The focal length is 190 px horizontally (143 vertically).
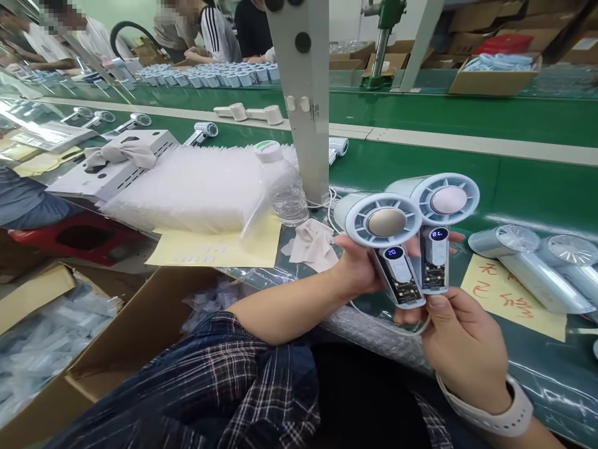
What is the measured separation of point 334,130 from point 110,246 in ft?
6.039

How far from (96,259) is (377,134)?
206.3cm

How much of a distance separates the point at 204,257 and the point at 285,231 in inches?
7.09

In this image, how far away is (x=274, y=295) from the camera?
0.261m

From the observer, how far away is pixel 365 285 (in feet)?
0.698

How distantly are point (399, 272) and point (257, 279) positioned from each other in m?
0.253

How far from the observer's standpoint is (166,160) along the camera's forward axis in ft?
1.350

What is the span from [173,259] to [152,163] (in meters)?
0.273

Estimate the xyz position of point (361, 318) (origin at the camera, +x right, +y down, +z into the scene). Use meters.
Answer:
(0.093, 0.183, 0.292)

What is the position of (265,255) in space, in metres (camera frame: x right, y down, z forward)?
(-0.066, 0.080, 0.376)

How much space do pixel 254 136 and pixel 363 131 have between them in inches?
17.89

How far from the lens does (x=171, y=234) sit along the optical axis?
1.447 ft

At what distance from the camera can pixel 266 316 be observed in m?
0.249

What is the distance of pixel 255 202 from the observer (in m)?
0.305

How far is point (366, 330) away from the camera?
0.282 meters

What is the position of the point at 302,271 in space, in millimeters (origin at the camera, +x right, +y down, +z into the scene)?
(6, 110, 347)

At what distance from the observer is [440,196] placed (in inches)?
6.28

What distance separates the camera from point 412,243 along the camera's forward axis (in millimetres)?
179
